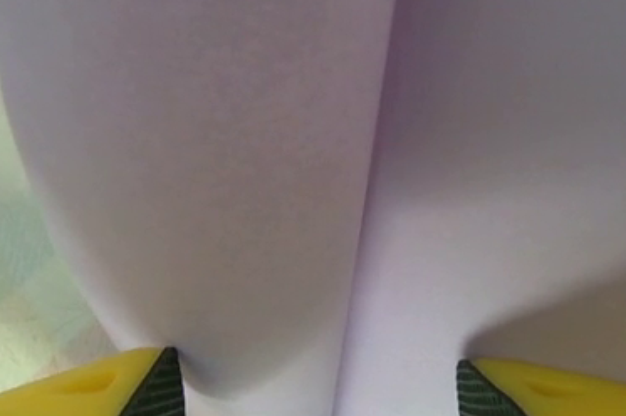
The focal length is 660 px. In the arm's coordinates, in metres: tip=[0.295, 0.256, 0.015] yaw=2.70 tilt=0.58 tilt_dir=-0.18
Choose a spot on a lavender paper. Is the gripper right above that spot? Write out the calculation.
Lavender paper: pixel (208, 62)
Going straight down, the gripper lands at: (360, 335)
Gap right in the picture ≈ -0.020 m
Gap up in the picture ≈ 0.042 m
Picture right, in the arm's axes = (cos(yaw), sin(yaw)) = (cos(2.70), sin(2.70)) = (-0.904, 0.427)
Picture up, in the arm's axes = (-sin(yaw), cos(yaw)) = (-0.427, -0.904)
Move = gap right * picture right + gap up * picture up = -0.020 * (-0.904, 0.427) + 0.042 * (-0.427, -0.904) = (0.000, -0.047) m
New position = tip + move = (0.295, 0.256) + (0.000, -0.047) = (0.295, 0.209) m
Distance to move = sqrt(0.000^2 + (-0.047)^2) = 0.047 m
Lined up (within 0.02 m)? 0.047 >= 0.02, so no
